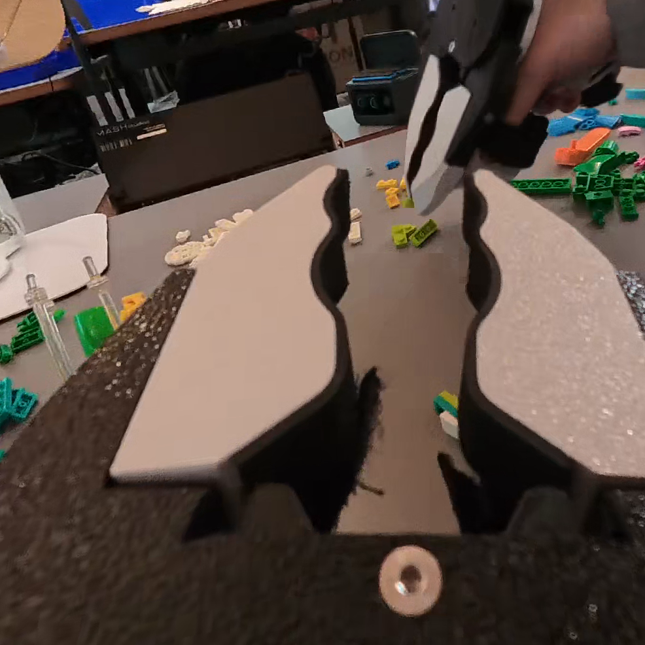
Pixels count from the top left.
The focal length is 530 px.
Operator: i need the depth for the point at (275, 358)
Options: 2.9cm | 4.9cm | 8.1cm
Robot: 8.1cm
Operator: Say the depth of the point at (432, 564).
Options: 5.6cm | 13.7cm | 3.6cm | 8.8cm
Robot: 5.6cm
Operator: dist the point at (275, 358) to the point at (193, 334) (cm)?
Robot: 1.4cm
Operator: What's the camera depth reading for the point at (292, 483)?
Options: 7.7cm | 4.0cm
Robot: 7.7cm
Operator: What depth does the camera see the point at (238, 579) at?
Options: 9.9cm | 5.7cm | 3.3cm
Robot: 5.7cm
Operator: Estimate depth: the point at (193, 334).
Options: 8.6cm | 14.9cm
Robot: 8.6cm
